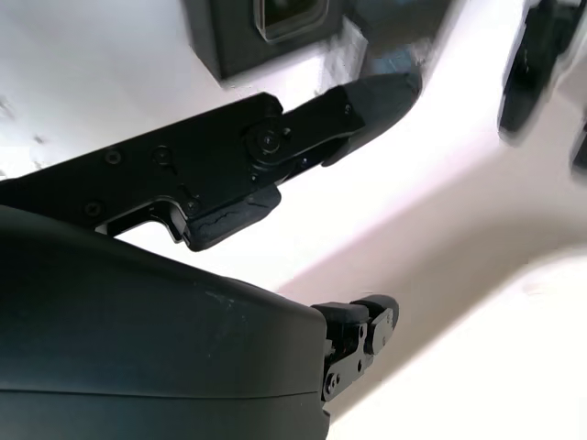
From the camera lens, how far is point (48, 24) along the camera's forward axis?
162 millimetres

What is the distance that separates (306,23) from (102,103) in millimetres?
125

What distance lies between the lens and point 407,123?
0.401 m

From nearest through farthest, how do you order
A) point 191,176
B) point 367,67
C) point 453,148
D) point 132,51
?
point 191,176, point 132,51, point 367,67, point 453,148

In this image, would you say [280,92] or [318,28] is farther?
[280,92]

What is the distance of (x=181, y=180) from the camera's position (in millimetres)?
77

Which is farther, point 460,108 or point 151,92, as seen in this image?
point 460,108

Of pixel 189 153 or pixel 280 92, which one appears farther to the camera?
pixel 280 92

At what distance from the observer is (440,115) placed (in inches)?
16.93

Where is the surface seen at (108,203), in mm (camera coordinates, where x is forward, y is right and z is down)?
(71, -38, -4)

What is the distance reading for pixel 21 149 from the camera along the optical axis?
0.668 ft

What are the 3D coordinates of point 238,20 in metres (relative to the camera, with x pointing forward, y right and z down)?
(0.169, -0.029, -0.094)

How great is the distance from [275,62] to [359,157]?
8.67 inches

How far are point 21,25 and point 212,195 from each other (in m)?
0.153

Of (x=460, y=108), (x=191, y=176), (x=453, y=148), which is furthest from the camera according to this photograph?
(x=453, y=148)

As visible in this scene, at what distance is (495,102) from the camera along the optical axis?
0.485 m

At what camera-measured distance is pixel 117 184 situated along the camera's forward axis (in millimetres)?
72

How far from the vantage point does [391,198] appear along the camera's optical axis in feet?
1.842

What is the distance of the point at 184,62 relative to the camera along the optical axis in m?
0.211

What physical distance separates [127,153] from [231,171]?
22 mm

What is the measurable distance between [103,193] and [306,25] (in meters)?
0.166

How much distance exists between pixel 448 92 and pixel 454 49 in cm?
6.2

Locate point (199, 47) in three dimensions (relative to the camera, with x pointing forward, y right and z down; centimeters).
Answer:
(19.2, -5.5, -9.3)
